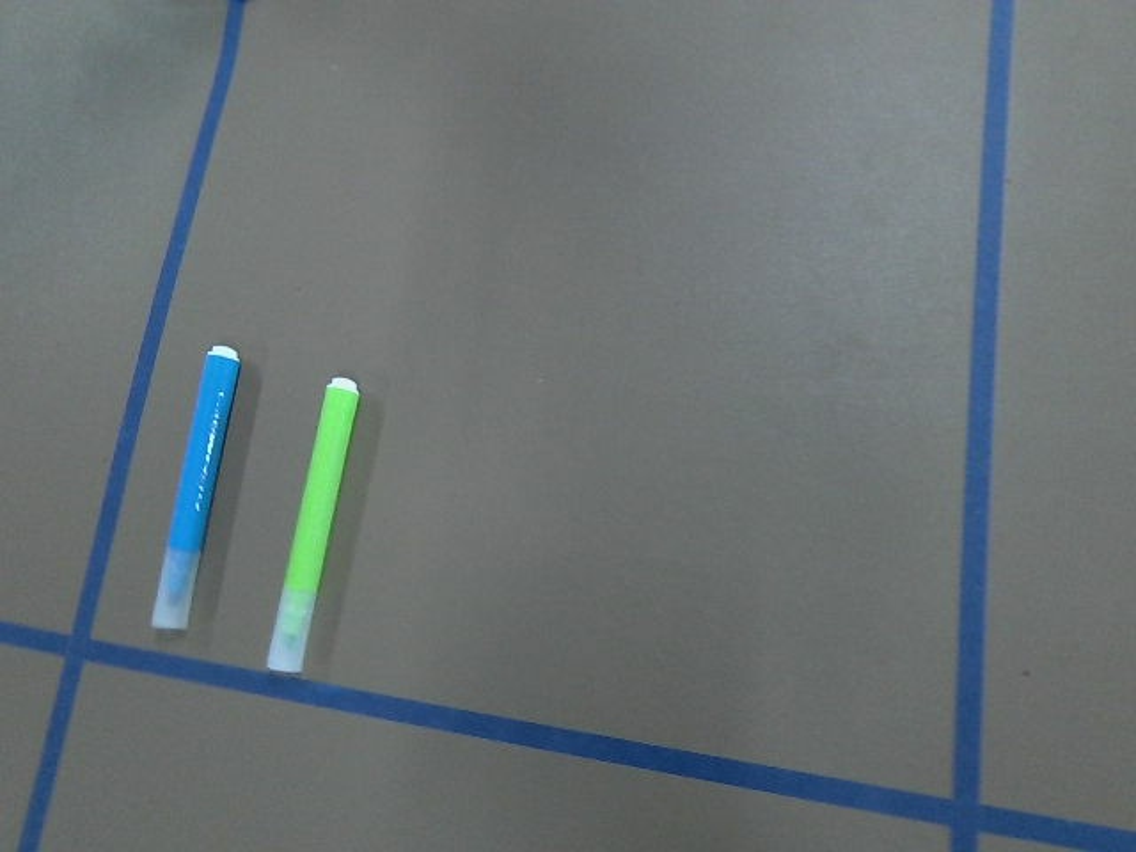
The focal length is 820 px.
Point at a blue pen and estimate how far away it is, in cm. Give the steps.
Pixel: (222, 364)
Edge pixels: (168, 628), (225, 346)
Span in pixels = √((225 − 168)² + (628 − 346)²) = 288 px
True span ≈ 13.5 cm
Distance = focal length × true span ÷ span in pixels = 820 × 13.5 ÷ 288 = 38.4 cm
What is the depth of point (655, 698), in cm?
34.5
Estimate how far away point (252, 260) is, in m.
0.424
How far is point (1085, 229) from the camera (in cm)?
36.3
